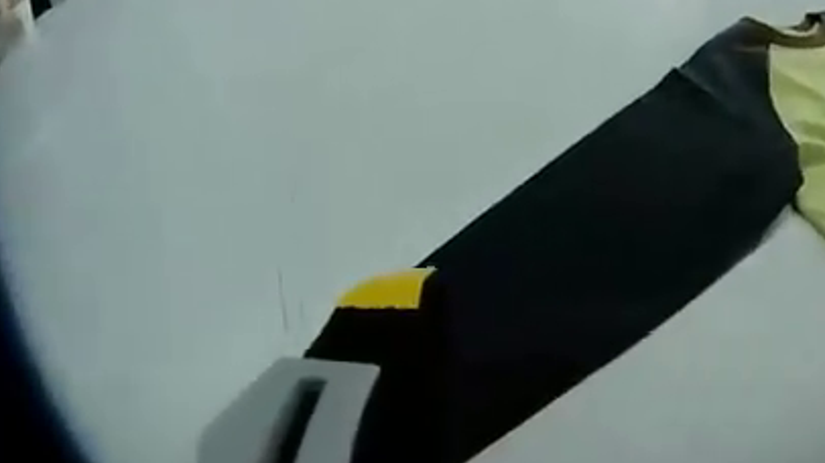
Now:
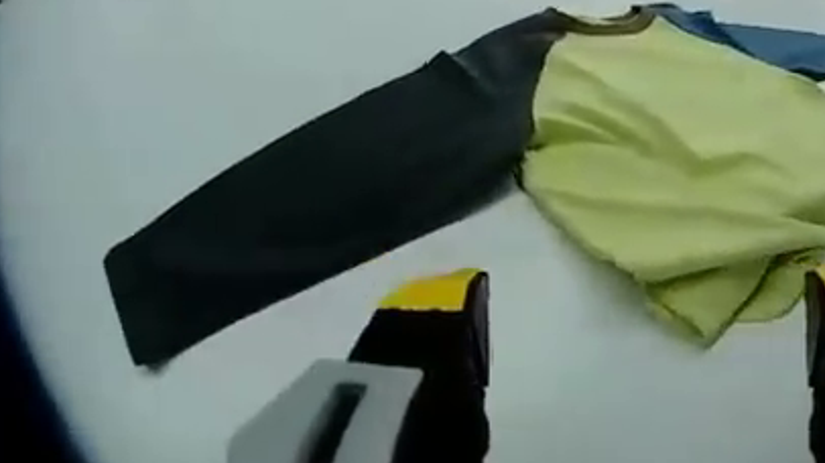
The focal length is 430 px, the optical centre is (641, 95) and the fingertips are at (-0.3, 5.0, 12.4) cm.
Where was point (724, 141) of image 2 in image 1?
out of view
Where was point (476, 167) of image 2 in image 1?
[775, 195]
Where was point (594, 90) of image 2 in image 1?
[817, 106]
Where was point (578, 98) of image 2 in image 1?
[808, 115]
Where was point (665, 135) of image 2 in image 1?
out of view
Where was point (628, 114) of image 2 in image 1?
out of view
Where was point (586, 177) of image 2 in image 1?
out of view
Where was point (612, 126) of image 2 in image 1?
out of view
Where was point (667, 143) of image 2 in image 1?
out of view
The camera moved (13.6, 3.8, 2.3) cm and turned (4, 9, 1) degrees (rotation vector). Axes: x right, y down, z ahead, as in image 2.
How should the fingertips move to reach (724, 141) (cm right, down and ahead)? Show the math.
Same point in image 1: out of view, so can't triangulate
Depth ≈ 32.8 cm
Right of the camera = (x - centre x) · depth / focal length = (724 - 641) · 32.8 / 430 = 6.3 cm
Down from the camera = (y - centre y) · depth / focal length = (141 - 95) · 32.8 / 430 = 3.5 cm
From the fingertips = (right, down, depth) - fingertips = (6.3, 3.5, 32.8) - (-0.3, 5.0, 12.4) = (6.6, -1.5, 20.4) cm
Between the fingers? no
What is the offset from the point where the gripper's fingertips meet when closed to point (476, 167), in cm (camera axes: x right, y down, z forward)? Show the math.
Same point in image 1: (775, 195)
Lens distortion: too large to triangulate
Depth ≈ 24.3 cm
Right of the camera ≈ -10.0 cm
Down from the camera ≈ 4.3 cm
From the fingertips = (right, down, depth) - fingertips = (-10.0, 4.3, 24.3) - (-0.3, 5.0, 12.4) = (-9.7, -0.7, 11.9) cm
Between the fingers? no
